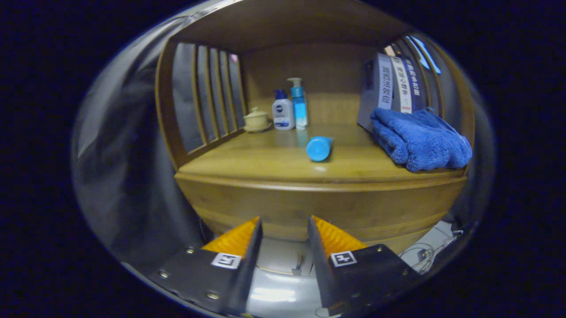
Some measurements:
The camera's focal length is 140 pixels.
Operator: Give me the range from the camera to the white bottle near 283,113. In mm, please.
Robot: 382 mm
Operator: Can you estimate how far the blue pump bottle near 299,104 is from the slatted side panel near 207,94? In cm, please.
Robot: 25.2 cm
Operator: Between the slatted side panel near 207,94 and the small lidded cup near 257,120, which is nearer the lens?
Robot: the slatted side panel
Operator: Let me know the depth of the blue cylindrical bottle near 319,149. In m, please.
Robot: 0.185 m
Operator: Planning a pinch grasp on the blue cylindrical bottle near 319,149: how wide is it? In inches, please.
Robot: 1.3 in
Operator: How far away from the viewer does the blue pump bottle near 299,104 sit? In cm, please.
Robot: 37.3 cm
